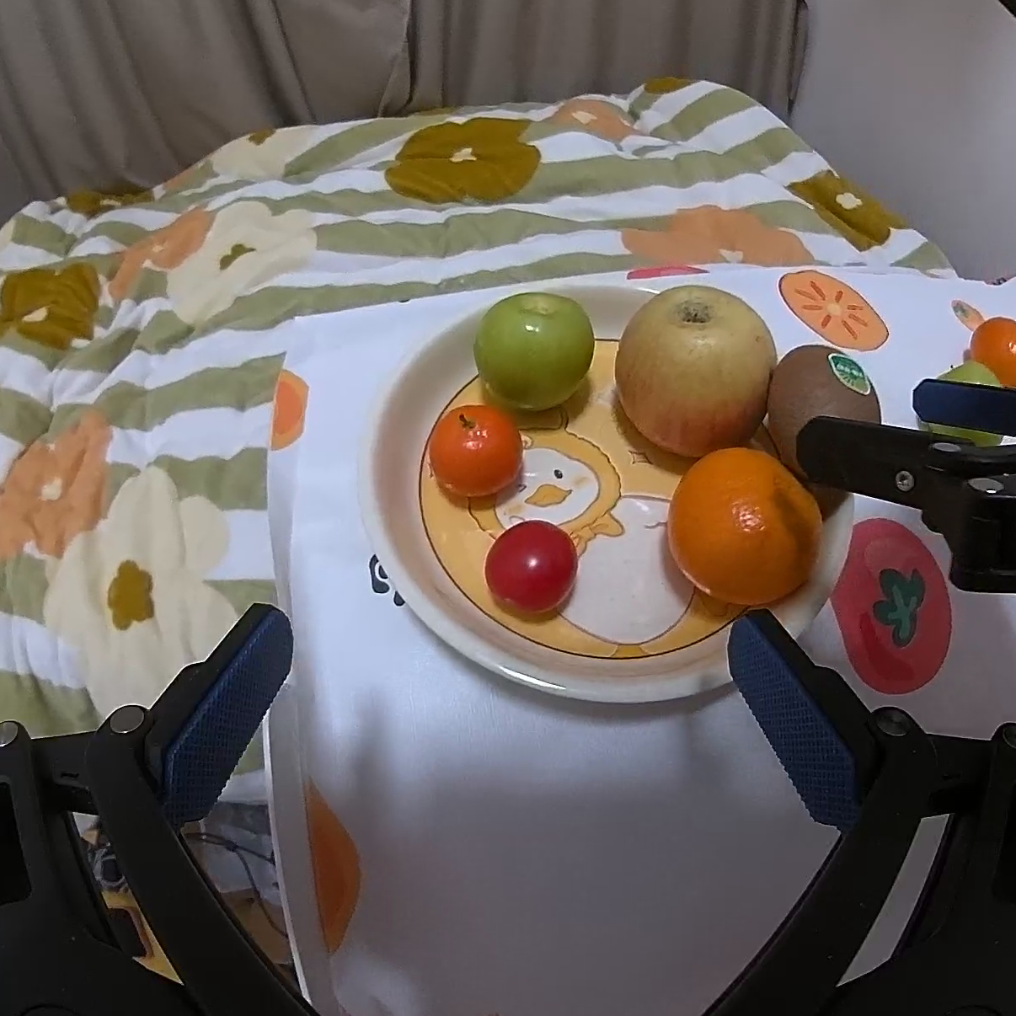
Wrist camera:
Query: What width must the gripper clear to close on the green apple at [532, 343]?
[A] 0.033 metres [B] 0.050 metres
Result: B
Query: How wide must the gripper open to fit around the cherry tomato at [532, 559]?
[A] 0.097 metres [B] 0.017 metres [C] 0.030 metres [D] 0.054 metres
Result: C
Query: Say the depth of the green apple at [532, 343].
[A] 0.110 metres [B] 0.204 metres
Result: B
